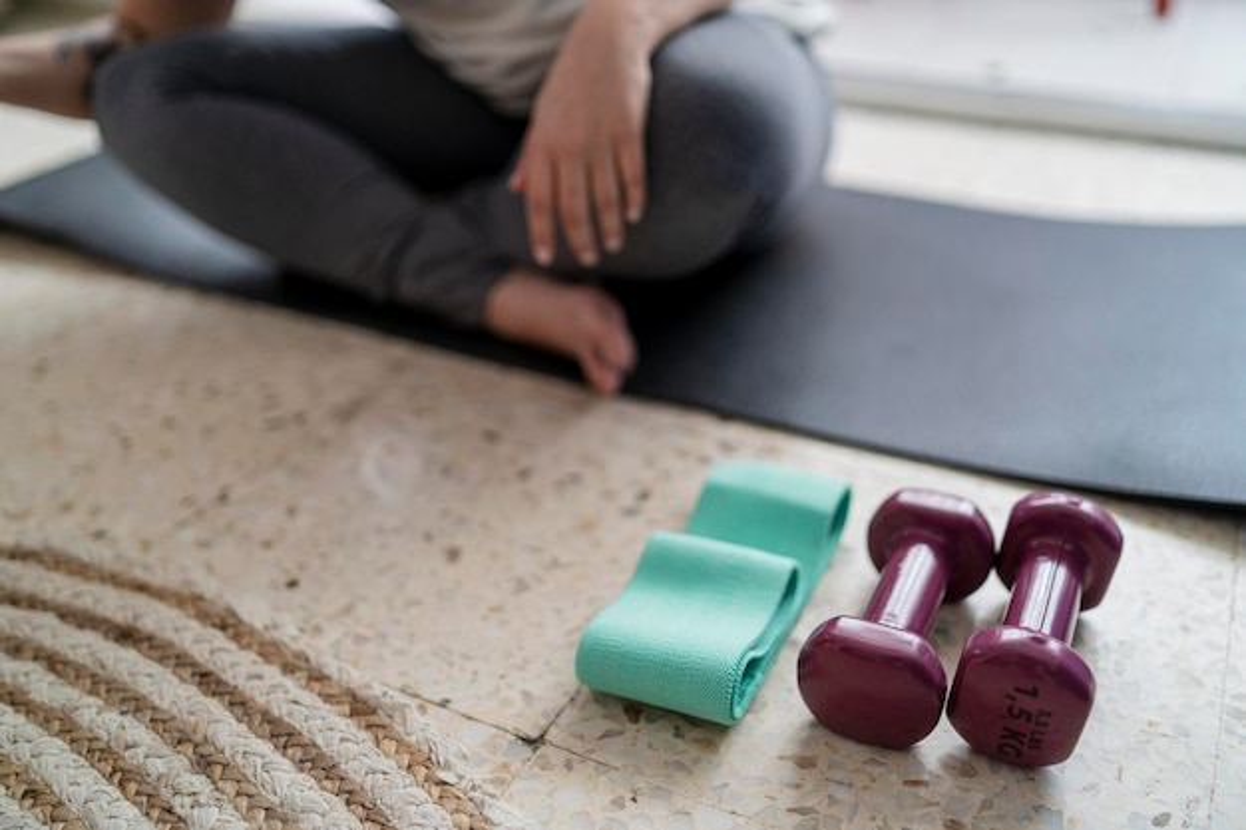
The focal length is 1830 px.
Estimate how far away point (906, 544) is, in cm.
111.3
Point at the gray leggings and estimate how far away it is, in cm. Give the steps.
Location: (446, 158)
Endpoints: (106, 146), (823, 158)
Span in pixels = sqrt((823 - 106)^2 + (158 - 146)^2) = 717 px
True span ≈ 55.7 cm
Distance from the camera = focal length * true span / span in pixels = 1830 * 55.7 / 717 = 142.2 cm
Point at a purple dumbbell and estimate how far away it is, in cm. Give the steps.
Location: (1038, 633)
Endpoints: (1006, 761), (1073, 496)
Span in pixels = sqrt((1073 - 1006)^2 + (761 - 496)^2) = 273 px
True span ≈ 15.2 cm
Distance from the camera = focal length * true span / span in pixels = 1830 * 15.2 / 273 = 101.9 cm
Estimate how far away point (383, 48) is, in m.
1.489
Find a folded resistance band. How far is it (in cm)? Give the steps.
Location: (717, 594)
Endpoints: (623, 697), (823, 476)
Span in pixels = sqrt((823 - 623)^2 + (697 - 476)^2) = 298 px
True span ≈ 18.1 cm
Distance from the camera = focal length * true span / span in pixels = 1830 * 18.1 / 298 = 111.2 cm
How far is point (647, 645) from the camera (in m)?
1.074
